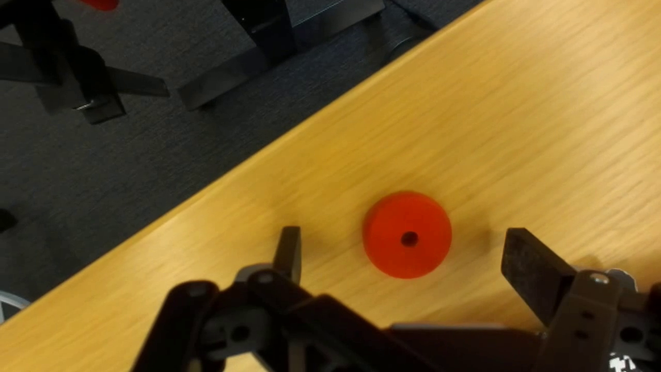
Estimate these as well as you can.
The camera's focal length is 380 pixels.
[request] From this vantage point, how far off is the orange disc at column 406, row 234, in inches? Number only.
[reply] 6.3
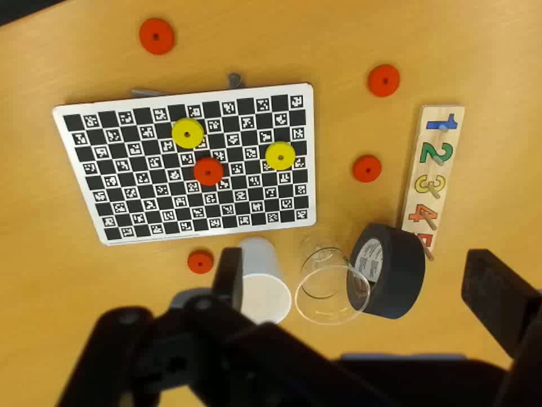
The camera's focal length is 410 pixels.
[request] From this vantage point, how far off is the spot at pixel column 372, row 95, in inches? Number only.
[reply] 20.0
